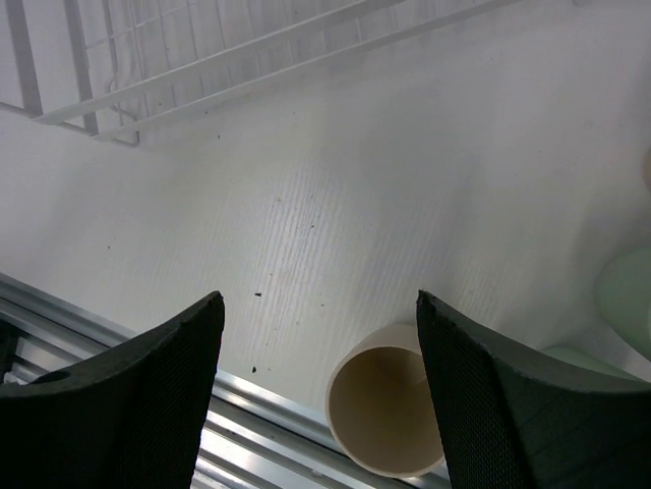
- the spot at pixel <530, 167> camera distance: 11.7 in
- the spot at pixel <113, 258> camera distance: 15.6 in
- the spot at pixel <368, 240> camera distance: 13.0 in
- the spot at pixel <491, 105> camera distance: 11.9 in
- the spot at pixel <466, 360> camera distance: 3.8 in
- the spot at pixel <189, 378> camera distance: 4.3 in
